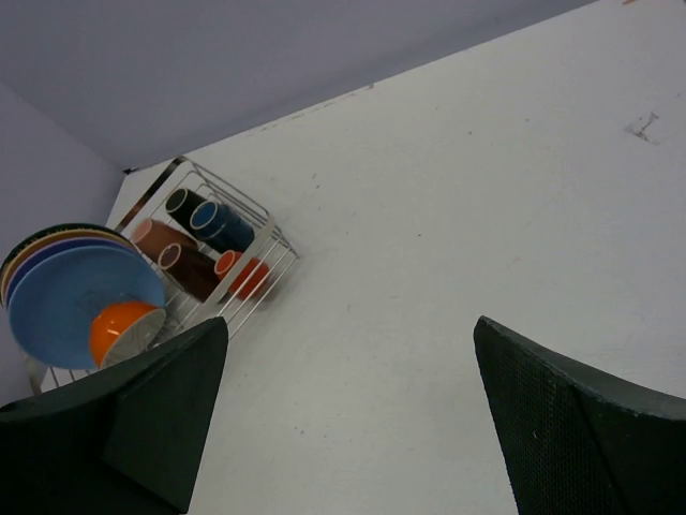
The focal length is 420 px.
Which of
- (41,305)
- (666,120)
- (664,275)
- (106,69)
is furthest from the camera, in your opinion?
(106,69)

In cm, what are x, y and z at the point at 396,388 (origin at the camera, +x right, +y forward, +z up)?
(4.9, 46.8, -13.8)

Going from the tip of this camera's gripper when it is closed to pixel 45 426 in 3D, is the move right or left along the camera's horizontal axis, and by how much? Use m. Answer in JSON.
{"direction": "left", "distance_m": 0.046}

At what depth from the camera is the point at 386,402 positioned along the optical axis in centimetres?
46.5

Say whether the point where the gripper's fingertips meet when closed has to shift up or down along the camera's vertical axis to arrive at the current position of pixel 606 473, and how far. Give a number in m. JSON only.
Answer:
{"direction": "down", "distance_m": 0.018}

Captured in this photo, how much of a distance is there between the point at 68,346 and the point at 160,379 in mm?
642

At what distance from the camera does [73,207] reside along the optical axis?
0.93 meters

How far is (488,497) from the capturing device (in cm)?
38.1

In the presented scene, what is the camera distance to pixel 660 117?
1.558ft

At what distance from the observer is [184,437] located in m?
0.11

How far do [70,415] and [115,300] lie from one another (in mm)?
649

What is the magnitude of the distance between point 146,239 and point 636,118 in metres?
0.67

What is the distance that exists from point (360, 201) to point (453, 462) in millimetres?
369

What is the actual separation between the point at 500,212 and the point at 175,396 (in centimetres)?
47.3

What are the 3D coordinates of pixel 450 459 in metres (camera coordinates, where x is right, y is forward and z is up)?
(0.097, 0.410, -0.191)

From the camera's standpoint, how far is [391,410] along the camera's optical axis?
45.9 cm

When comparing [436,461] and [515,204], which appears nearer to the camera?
[436,461]

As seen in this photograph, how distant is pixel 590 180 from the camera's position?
47.9 cm

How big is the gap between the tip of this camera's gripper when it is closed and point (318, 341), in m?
0.40

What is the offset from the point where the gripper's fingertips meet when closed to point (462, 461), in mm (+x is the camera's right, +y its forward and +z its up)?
(108, 255, -173)

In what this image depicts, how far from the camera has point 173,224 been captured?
2.685ft

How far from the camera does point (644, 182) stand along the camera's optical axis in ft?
1.48

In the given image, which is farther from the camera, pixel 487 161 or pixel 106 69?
pixel 106 69

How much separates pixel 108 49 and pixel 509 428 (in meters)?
0.90

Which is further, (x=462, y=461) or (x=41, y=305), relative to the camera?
(x=41, y=305)

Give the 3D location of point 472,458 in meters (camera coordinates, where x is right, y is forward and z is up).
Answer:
(0.116, 0.402, -0.187)

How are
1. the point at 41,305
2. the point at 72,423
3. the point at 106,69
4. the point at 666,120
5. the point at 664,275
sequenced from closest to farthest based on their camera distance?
the point at 72,423 < the point at 664,275 < the point at 666,120 < the point at 41,305 < the point at 106,69
